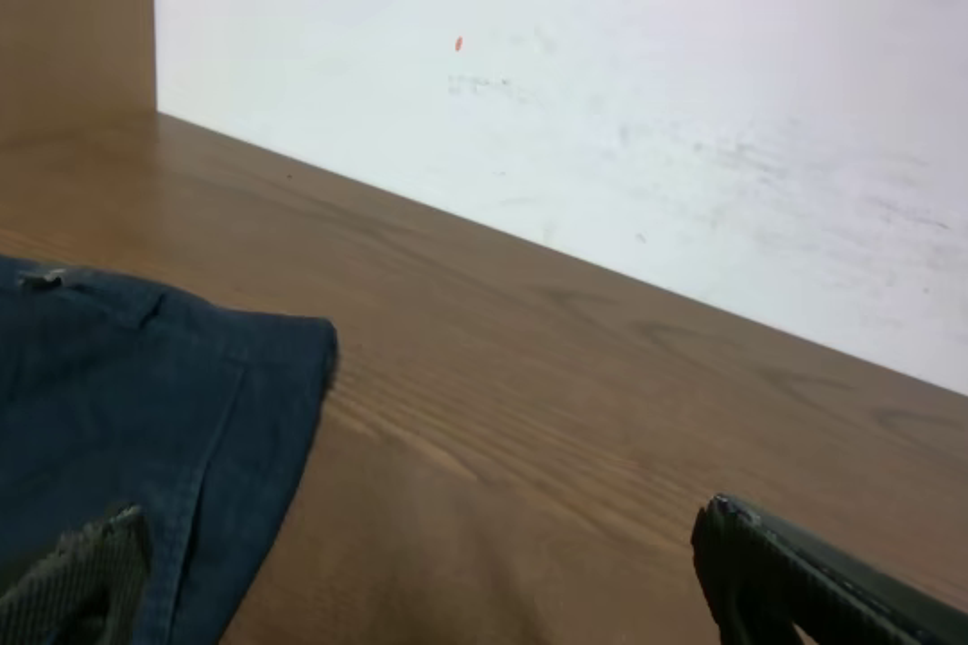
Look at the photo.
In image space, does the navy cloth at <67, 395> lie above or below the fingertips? The navy cloth at <67, 395> appears above the fingertips in the picture.
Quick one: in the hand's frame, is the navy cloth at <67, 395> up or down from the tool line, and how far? The gripper should go 9.1 cm down.
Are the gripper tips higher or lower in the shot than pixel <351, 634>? The gripper tips are higher in the shot.
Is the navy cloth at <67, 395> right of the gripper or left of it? It's left for the navy cloth at <67, 395>.
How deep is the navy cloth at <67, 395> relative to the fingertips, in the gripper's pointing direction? 17.8 cm in the pointing direction.
